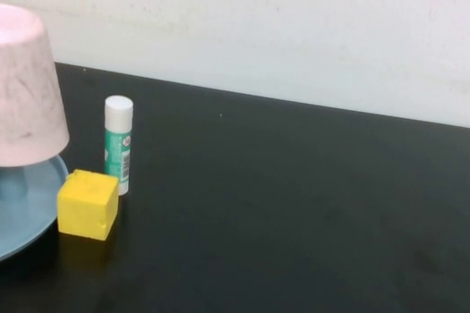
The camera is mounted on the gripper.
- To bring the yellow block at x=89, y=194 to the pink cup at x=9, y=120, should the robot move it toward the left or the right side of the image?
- left
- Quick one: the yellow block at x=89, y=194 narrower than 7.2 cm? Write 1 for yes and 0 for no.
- 1
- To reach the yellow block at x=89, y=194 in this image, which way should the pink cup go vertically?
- down
